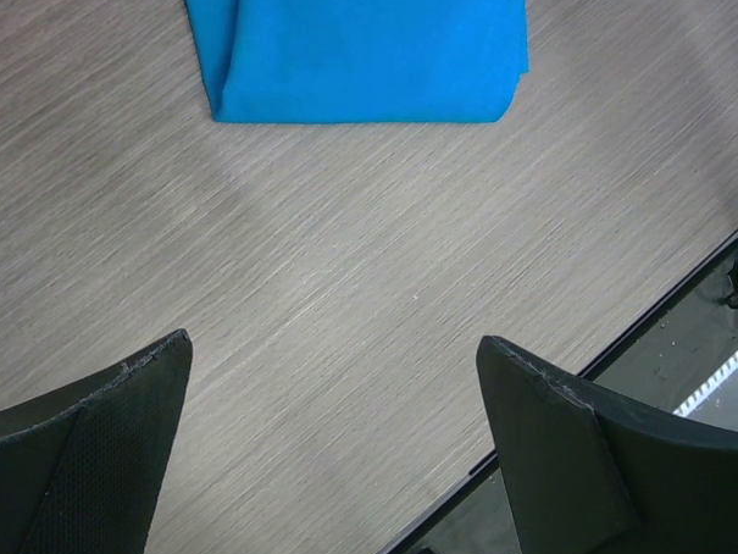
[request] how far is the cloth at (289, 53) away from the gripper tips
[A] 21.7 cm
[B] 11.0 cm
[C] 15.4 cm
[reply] A
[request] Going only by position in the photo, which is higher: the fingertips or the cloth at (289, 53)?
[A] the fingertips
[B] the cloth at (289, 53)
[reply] B
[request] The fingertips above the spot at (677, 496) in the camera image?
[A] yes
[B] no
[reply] A
